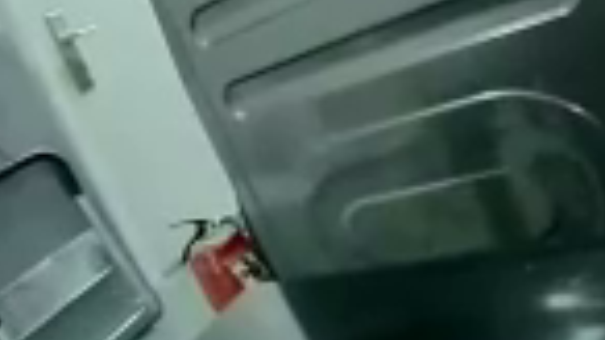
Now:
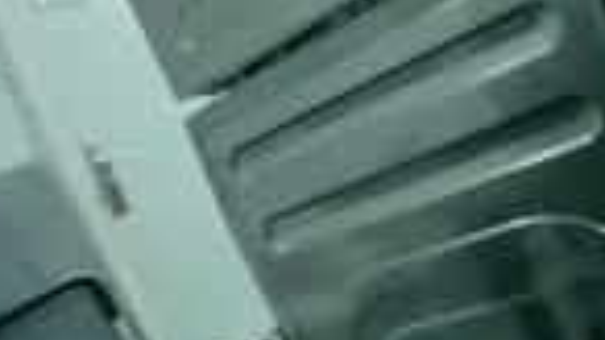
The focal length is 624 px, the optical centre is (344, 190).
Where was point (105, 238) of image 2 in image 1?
[68, 113]
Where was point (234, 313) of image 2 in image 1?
[192, 181]
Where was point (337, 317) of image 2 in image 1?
[297, 191]
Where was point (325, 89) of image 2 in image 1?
out of view
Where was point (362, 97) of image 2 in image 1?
out of view
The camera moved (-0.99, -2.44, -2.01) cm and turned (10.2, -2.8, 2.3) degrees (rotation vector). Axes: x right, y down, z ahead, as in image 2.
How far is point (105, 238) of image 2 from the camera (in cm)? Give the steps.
Same point in image 1: (68, 113)
Lens distortion: too large to triangulate
Depth ≈ 226.7 cm
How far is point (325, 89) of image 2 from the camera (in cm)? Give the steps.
Same point in image 1: out of view, so can't triangulate
Depth ≈ 66.2 cm
